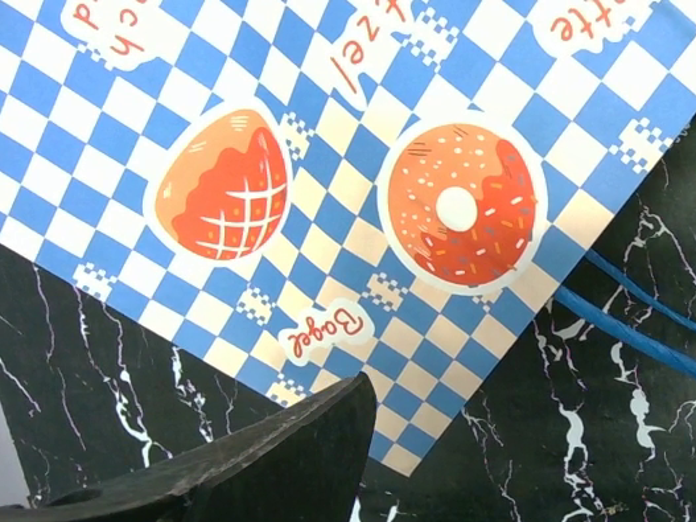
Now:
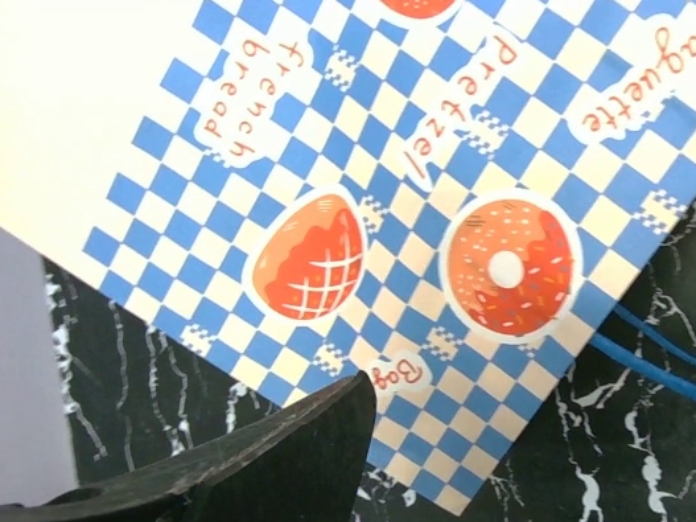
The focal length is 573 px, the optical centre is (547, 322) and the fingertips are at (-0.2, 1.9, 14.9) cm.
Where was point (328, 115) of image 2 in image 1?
[234, 6]
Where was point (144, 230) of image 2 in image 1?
[11, 146]
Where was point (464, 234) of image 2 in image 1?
[406, 165]
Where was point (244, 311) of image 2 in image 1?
[149, 248]
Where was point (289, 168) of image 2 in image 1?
[191, 73]
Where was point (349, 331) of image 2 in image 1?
[276, 274]
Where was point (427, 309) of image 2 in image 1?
[365, 253]
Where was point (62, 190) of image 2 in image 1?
out of view
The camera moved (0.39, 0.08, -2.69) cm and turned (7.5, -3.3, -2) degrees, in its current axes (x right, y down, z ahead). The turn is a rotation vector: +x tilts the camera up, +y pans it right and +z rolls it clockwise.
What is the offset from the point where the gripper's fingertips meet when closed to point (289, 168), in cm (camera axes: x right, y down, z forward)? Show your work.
In image 1: (191, 73)
Lens distortion: too large to triangulate
Depth by eye ≈ 20.2 cm
Right of the camera = (x - centre x) * depth / focal length = (289 - 547) * 20.2 / 573 = -9.1 cm
Down from the camera = (y - centre y) * depth / focal length = (168 - 322) * 20.2 / 573 = -5.4 cm
Offset = (right, down, depth) - fingertips = (-9.1, -5.4, 20.2) - (-0.2, 1.9, 14.9) = (-8.9, -7.3, 5.3) cm
If I closed now, would that point be between the fingertips? no
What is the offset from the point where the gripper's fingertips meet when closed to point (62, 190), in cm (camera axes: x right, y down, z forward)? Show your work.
In image 1: out of view, so can't triangulate
Depth by eye ≈ 20.9 cm
Right of the camera ≈ -18.0 cm
Down from the camera ≈ -4.9 cm
Offset = (right, down, depth) - fingertips = (-18.0, -4.9, 20.9) - (-0.2, 1.9, 14.9) = (-17.8, -6.8, 6.0) cm
If I closed now, would that point be between the fingertips? no
